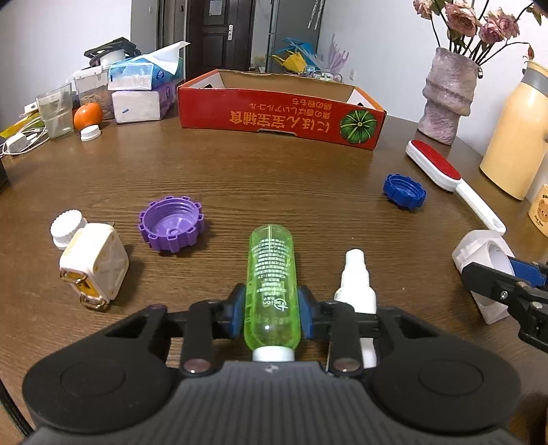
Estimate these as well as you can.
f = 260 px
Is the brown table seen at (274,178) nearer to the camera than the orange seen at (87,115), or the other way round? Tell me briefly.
That would be the brown table.
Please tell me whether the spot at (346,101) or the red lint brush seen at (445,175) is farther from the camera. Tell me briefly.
The spot at (346,101) sits farther back.
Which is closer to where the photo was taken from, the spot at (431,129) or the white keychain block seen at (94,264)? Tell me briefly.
It looks like the white keychain block seen at (94,264) is nearer.
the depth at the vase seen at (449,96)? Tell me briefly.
Close to 17.3 inches.
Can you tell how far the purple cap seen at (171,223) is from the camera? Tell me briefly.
Approximately 8.1 inches.
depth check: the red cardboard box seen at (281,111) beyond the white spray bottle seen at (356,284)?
Yes.
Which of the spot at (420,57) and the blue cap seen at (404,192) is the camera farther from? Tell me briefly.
The spot at (420,57), by depth.
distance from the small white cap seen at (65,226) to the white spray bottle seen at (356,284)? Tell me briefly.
Somewhere around 9.8 inches.
